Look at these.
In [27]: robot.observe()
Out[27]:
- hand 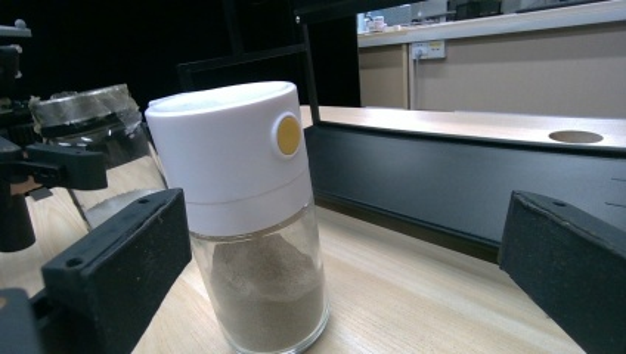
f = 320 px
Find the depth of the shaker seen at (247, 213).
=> about 4 in
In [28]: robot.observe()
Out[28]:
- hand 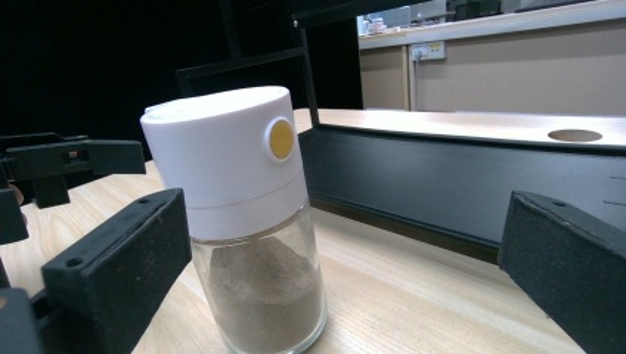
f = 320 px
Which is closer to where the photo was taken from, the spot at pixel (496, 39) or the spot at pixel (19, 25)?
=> the spot at pixel (19, 25)
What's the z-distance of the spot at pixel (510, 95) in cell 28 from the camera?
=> about 56 in
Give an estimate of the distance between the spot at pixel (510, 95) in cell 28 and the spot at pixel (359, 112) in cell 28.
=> about 44 in
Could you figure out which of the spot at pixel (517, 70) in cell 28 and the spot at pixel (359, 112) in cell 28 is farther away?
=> the spot at pixel (517, 70) in cell 28
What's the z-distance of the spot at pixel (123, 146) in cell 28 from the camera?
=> about 9 in
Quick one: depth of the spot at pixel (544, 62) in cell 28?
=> about 51 in
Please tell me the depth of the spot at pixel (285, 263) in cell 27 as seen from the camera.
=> about 5 in
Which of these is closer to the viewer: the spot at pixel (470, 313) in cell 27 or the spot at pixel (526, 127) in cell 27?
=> the spot at pixel (470, 313) in cell 27
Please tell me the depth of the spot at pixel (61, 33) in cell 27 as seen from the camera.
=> about 41 in
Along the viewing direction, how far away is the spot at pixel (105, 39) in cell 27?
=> about 45 in
